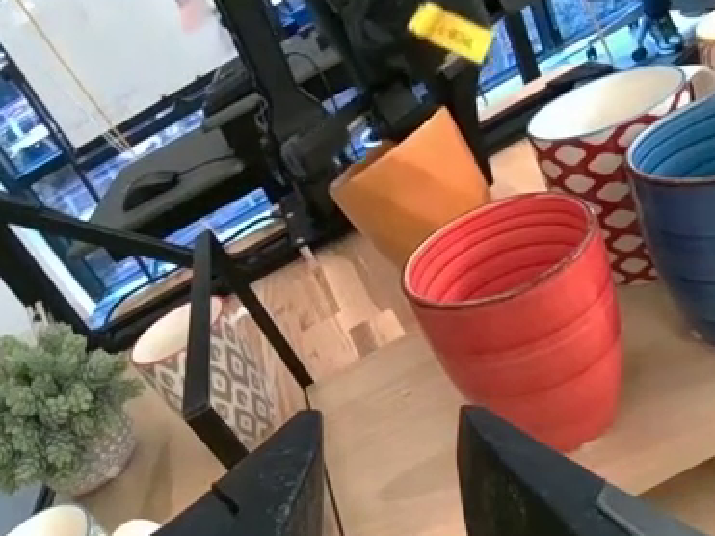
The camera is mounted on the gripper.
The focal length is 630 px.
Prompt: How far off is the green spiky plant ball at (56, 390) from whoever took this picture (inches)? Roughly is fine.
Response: The camera is 20 in from the green spiky plant ball at (56, 390).

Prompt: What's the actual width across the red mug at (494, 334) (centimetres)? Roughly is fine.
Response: roughly 8 cm

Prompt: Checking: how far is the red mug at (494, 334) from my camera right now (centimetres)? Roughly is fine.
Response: The depth is 25 cm.

